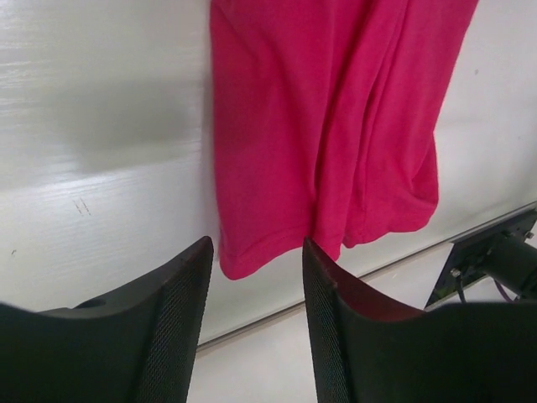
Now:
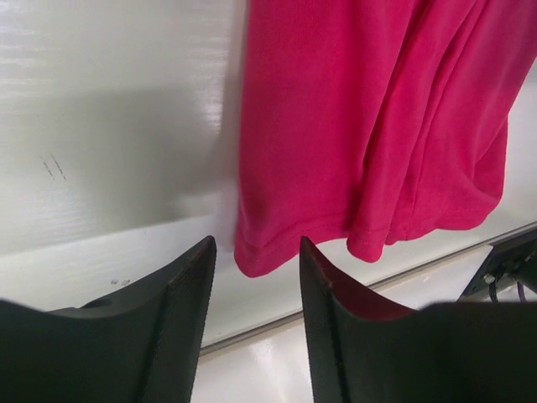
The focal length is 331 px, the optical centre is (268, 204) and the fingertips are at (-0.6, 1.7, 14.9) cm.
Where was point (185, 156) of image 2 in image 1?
[175, 191]
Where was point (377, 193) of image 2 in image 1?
[327, 208]
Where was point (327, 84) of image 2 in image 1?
[276, 131]
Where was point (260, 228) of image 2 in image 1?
[237, 241]
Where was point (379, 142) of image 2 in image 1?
[324, 168]
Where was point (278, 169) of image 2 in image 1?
[247, 194]
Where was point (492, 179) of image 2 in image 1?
[429, 188]
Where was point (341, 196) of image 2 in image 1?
[302, 211]
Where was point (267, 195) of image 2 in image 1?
[240, 214]
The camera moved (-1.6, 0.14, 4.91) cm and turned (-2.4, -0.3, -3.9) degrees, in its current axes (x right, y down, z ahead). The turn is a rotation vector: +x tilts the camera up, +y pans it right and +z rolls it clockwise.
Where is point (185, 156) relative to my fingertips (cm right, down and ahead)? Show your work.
Same point in image 1: (175, 191)
Lens distortion: small
Without the rotation = (175, 191) rotated by (2.4, 0.3, 3.9) degrees = (178, 171)
Shift in y = 171 - 156 = 15 px
Pixels from centre = 171 - 204 = -33 px
Depth = (focal length · move down - pixels from centre · move ahead) / shift = (331 · 0.14 - (-33) · 4.91) / 15 = (46.34 - (-162.03)) / 15 = 208.37 / 15 = 13.9 cm
Right of the camera = (x - centre x) · depth / focal length = (185 - 268) · 13.9 / 331 = -3.5 cm
Down from the camera = (y - centre y) · depth / focal length = (156 - 204) · 13.9 / 331 = -2.0 cm
From the fingertips = (right, down, depth) - fingertips = (-3.5, -2.0, 13.9) - (-0.6, 1.7, 14.9) = (-2.9, -3.7, -1.0) cm
Between the fingers? no
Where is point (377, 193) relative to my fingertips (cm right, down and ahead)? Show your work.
Same point in image 1: (327, 208)
Lens distortion: small
Without the rotation = (327, 208) rotated by (2.4, 0.3, 3.9) degrees = (329, 198)
Shift in x = 329 - 377 = -48 px
Pixels from centre = 329 - 268 = 61 px
Depth = (focal length · move right - pixels from centre · move ahead) / shift = (331 · (-1.6) - 61 · 4.91) / (-48) = (-529.6 - 299.51) / (-48) = -829.11 / (-48) = 17.3 cm
Right of the camera = (x - centre x) · depth / focal length = (377 - 268) · 17.3 / 331 = 5.7 cm
Down from the camera = (y - centre y) · depth / focal length = (193 - 204) · 17.3 / 331 = -0.6 cm
From the fingertips = (right, down, depth) - fingertips = (5.7, -0.6, 17.3) - (-0.6, 1.7, 14.9) = (6.3, -2.3, 2.4) cm
Between the fingers? no
